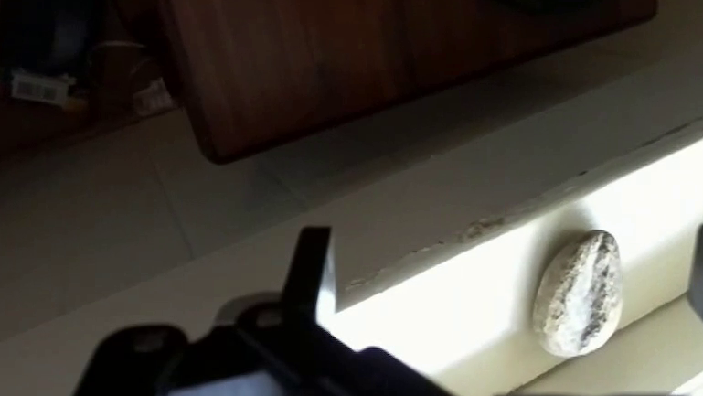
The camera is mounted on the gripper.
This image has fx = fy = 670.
Identify the one closer to the camera: the spot at pixel 91,341 or the windowsill at 432,313. Use a full sentence.
=> Between the windowsill at 432,313 and the spot at pixel 91,341, the nearer to the camera turns out to be the windowsill at 432,313.
Which one is more in the foreground, the spot at pixel 409,388 or the spot at pixel 94,173? Use a full sentence.
=> Between the spot at pixel 409,388 and the spot at pixel 94,173, the one that comes first in depth is the spot at pixel 409,388.
Which is the far one, the spot at pixel 352,312 or the spot at pixel 19,211? Use a full sentence.
=> Comparing the spot at pixel 352,312 with the spot at pixel 19,211, the object at greater depth is the spot at pixel 19,211.
Give me the range from the camera to the spot at pixel 539,279. Measure in millimetres. Use a full sentence.
=> Along the camera's viewing axis, the spot at pixel 539,279 is 304 mm out.
Need depth of the spot at pixel 427,239 from the camera. Measure in millimetres. Use a full sentence.
=> The spot at pixel 427,239 lies at roughly 302 mm from the camera.
